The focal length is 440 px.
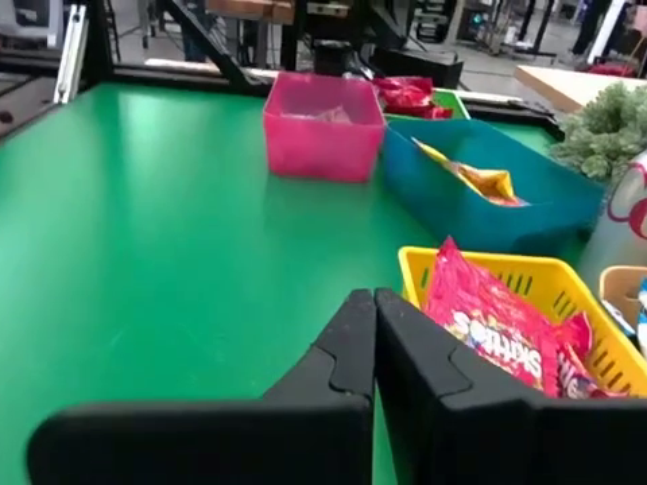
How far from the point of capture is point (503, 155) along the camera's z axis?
0.462 meters

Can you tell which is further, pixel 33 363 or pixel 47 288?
pixel 47 288

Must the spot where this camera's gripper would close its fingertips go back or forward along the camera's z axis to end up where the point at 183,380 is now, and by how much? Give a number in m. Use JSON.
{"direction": "forward", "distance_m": 0.132}

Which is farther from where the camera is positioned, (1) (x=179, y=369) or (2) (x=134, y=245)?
(2) (x=134, y=245)

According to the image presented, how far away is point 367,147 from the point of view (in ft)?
1.478

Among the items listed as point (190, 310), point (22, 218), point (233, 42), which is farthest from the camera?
point (233, 42)

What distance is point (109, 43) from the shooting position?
2.213ft

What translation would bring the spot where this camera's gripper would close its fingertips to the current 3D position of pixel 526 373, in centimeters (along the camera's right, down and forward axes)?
(8.7, 4.5, 10.2)

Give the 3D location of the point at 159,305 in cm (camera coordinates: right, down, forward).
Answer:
(-10.7, 4.1, 28.7)

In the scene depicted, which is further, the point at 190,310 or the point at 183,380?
the point at 190,310

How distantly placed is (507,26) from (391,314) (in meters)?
5.063

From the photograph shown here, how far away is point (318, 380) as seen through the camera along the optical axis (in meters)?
0.063

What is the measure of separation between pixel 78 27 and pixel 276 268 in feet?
1.743

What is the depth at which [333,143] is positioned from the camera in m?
0.449

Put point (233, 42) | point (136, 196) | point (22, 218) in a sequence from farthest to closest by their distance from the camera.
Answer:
point (233, 42)
point (136, 196)
point (22, 218)

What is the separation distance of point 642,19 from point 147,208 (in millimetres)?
4795

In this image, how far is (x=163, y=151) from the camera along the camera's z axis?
1.604 ft

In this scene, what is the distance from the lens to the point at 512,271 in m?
0.280

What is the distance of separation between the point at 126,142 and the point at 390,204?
0.308m

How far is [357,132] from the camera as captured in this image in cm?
44.1

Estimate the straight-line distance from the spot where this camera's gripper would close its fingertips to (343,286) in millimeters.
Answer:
214

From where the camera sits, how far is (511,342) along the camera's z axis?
21.7 cm

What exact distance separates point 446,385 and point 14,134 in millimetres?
581

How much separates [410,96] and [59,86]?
47.0 centimetres

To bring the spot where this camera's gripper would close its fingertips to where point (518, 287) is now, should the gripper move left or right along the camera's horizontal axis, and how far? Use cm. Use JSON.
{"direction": "right", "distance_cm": 11.6}

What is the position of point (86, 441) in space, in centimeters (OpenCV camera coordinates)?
(-1.9, 1.6, 3.5)

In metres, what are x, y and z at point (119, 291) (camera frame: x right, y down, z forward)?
(-0.136, 0.033, 0.293)
